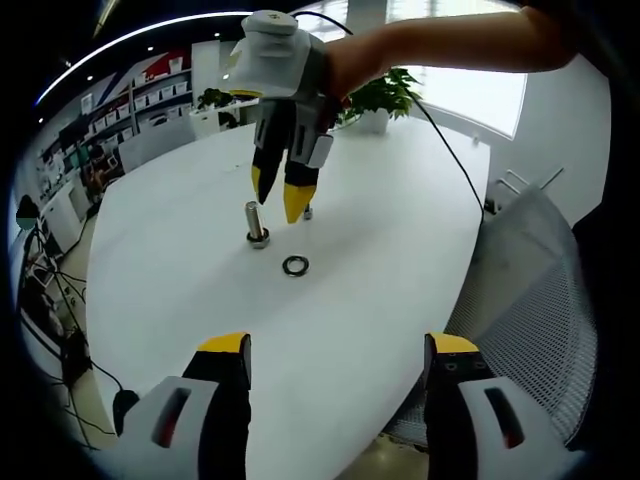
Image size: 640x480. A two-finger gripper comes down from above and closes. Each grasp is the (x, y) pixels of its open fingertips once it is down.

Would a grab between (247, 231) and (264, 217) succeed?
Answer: Yes

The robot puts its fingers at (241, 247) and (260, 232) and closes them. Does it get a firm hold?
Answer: No

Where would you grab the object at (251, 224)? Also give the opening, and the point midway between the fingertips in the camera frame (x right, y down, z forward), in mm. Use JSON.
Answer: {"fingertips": [[242, 226], [268, 222]], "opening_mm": 37, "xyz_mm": [-102, -29, 273]}

